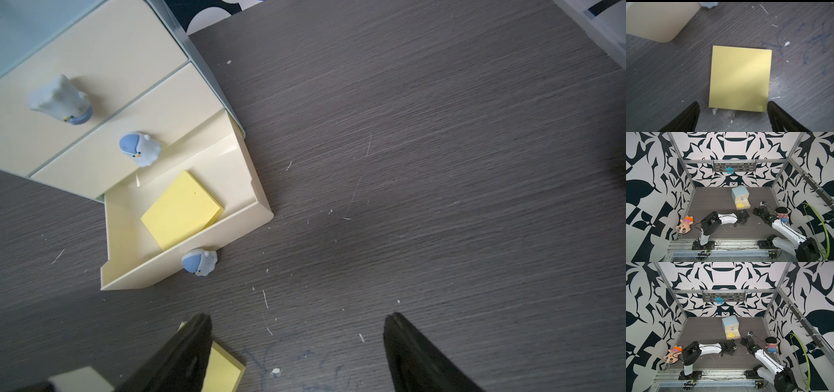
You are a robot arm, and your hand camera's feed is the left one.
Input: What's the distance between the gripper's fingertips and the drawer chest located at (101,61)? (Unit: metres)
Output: 0.202
